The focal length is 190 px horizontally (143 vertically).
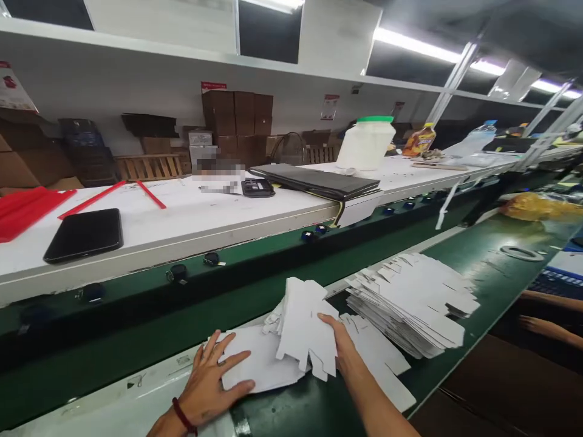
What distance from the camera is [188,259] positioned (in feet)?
2.33

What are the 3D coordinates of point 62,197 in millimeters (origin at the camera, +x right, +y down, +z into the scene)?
(-522, -64, 330)

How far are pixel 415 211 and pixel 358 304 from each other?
3.812 feet

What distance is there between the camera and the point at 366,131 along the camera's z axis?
2.226ft

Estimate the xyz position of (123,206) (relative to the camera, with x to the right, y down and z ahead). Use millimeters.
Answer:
(-333, -31, 317)

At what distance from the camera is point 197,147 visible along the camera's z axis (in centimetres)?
294.1

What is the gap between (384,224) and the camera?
1.28 metres

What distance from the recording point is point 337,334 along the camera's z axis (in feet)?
1.49

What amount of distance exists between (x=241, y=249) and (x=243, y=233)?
122mm

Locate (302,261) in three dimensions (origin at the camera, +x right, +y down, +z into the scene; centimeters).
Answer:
(4.2, 24.5, 85.8)

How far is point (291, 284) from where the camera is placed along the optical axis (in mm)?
529

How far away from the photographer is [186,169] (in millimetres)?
3038

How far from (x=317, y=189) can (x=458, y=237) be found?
1.21 meters

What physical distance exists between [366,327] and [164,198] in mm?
701

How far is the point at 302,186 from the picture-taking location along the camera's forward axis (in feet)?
1.50

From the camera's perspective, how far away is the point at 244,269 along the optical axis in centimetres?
75.1
